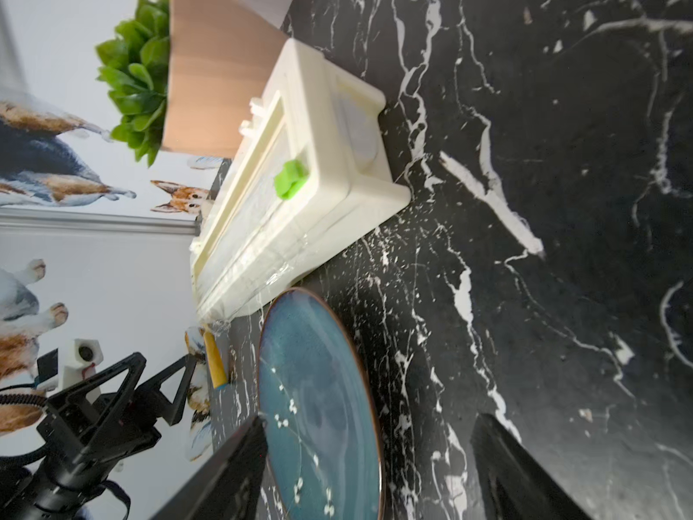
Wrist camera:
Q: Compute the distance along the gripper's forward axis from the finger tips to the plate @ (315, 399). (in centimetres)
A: Approximately 12.8 cm
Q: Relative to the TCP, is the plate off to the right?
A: No
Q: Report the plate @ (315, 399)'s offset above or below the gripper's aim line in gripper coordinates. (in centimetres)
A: 13.9 cm down
